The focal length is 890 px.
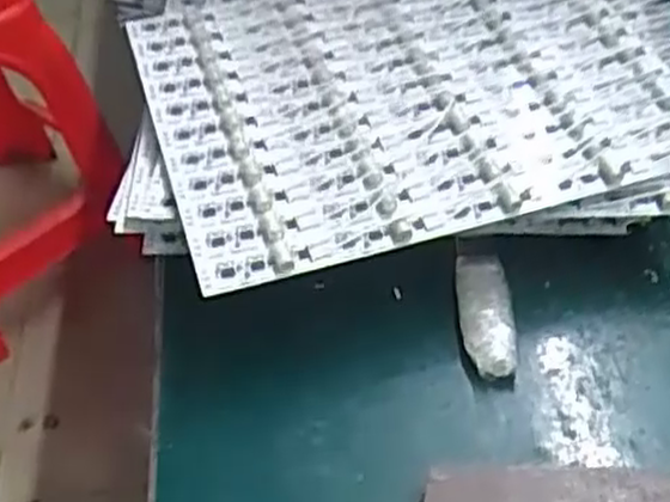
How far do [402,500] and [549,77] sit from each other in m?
0.20

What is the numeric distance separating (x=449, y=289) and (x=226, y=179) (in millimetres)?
104

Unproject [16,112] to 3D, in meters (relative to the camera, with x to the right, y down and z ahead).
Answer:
(-0.529, -0.231, 1.619)

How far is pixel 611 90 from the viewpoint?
1.285ft

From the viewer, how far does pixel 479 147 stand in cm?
37.4

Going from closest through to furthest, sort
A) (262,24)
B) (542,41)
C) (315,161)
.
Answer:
1. (315,161)
2. (542,41)
3. (262,24)

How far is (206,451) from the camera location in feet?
1.13

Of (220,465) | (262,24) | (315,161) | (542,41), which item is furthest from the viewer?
(262,24)

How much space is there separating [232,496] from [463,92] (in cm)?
20.1

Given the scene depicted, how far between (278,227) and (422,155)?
7.0 cm

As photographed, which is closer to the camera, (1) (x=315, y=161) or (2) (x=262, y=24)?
(1) (x=315, y=161)

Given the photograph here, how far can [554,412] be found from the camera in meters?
0.33

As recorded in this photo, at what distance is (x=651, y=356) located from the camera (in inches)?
13.73

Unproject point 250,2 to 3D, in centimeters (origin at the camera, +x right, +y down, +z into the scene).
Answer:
(-4.3, -13.3, 49.7)

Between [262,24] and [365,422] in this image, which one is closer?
[365,422]

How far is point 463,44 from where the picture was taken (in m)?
0.42

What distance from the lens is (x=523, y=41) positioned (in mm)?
423

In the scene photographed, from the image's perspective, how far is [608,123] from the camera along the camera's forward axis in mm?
380

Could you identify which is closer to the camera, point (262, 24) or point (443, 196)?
point (443, 196)

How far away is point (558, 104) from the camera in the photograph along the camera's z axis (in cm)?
38.7

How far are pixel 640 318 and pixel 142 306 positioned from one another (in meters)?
1.07

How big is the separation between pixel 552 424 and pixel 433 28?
0.21m

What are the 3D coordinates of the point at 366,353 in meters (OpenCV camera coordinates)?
(0.014, 0.043, 0.375)
